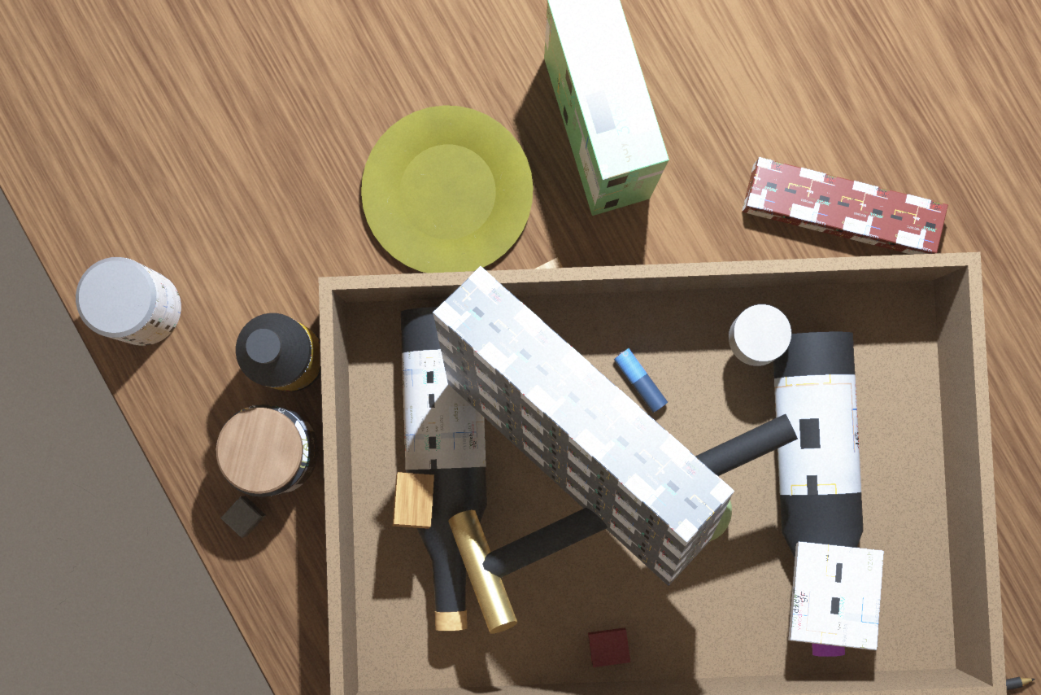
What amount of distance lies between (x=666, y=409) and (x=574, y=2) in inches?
16.10

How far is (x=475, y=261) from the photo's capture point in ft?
4.92

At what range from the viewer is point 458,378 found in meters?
1.37

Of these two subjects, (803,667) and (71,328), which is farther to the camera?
(71,328)

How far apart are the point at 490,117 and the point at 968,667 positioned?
0.69m

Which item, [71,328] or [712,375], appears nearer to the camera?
[712,375]

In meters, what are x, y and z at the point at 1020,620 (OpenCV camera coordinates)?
(0.484, 0.264, 1.488)

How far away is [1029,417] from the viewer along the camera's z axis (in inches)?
59.13

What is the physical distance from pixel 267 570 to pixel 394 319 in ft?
0.90

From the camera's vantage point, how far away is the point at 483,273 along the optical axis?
1.25 m

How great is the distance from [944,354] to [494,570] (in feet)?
1.59

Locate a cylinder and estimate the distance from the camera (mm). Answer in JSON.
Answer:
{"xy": [760, 335], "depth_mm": 1411}

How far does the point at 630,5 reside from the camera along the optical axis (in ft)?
5.02

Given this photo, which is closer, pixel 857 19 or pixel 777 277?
pixel 777 277

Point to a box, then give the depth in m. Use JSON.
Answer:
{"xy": [603, 102], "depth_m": 1.321}

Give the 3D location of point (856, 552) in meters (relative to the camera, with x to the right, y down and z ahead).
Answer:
(0.307, 0.187, 1.402)

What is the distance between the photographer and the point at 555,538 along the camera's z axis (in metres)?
1.37

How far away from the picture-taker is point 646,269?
139.2 cm

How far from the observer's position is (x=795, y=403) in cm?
143.3
